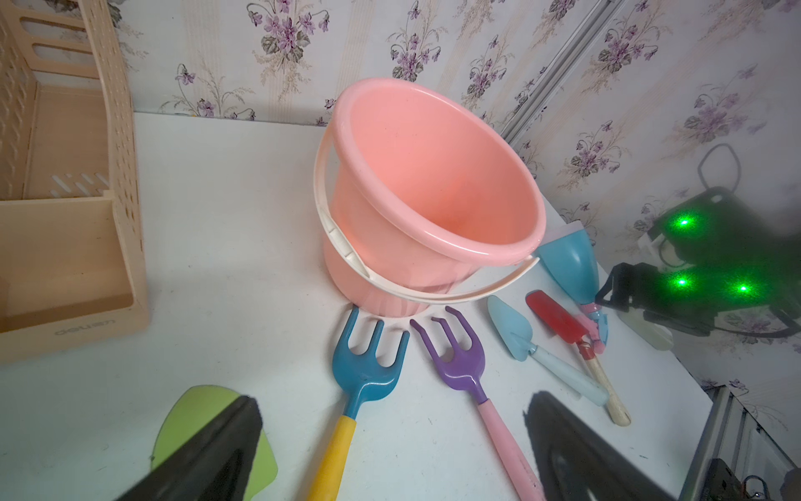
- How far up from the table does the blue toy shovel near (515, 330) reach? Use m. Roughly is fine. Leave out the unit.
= 0.03
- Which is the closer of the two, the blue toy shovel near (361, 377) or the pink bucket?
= blue toy shovel
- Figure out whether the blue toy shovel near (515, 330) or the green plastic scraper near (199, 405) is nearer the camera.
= green plastic scraper
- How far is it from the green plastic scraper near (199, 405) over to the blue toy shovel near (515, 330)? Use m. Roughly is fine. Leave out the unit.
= 0.39
